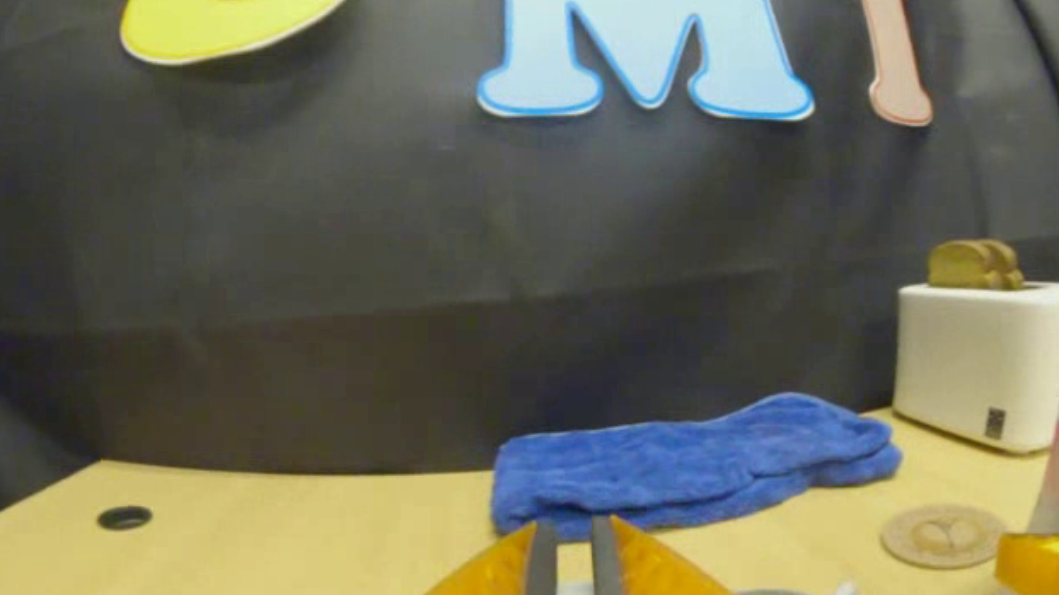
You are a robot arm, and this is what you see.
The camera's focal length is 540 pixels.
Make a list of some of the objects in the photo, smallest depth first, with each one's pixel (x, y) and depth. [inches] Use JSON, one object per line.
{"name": "round wooden coaster", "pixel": [930, 536], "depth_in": 11.2}
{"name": "blue towel", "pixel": [763, 454], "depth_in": 17.6}

